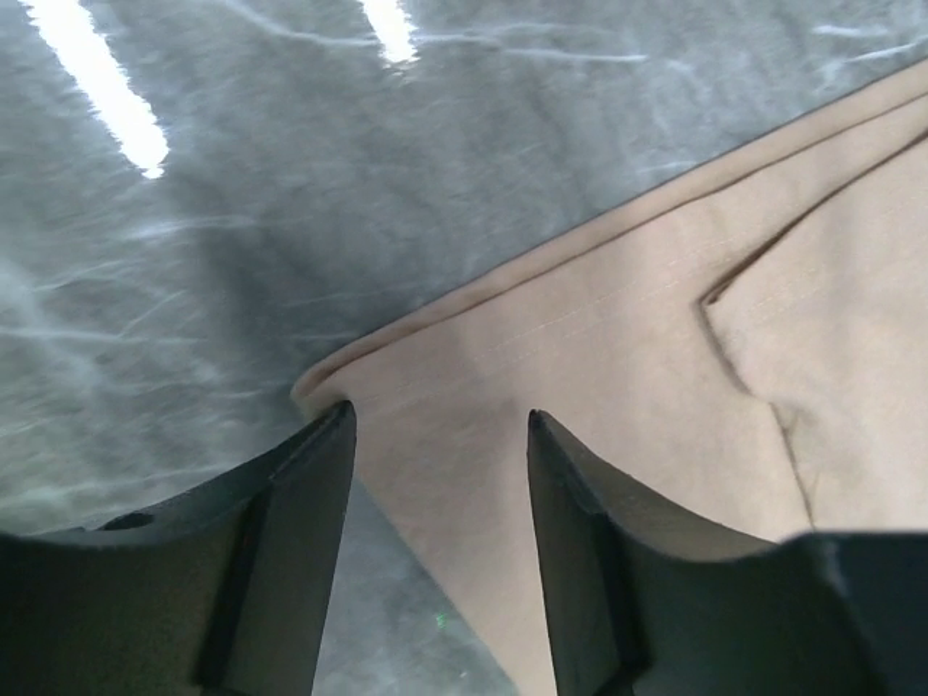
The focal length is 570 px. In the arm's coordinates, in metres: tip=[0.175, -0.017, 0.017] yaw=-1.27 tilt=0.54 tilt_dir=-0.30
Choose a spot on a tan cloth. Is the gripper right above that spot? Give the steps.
Tan cloth: pixel (587, 332)
Where the gripper would land: (428, 399)
Offset right in the image ~ 0.046 m
Offset up in the image ~ 0.015 m
Image right, in the arm's axes = (cos(yaw), sin(yaw)) = (cos(-1.27), sin(-1.27)) = (0.296, -0.955)
Image up, in the arm's axes = (-sin(yaw), cos(yaw)) = (0.955, 0.296)
Move = offset right * image right + offset up * image up = 0.046 * (0.296, -0.955) + 0.015 * (0.955, 0.296) = (0.028, -0.039) m
New position = tip + move = (0.175, -0.017) + (0.028, -0.039) = (0.203, -0.056) m
Length of the move = sqrt(0.028**2 + (-0.039)**2) = 0.048 m
Lined up (within 0.02 m)? 0.048 >= 0.02, so no
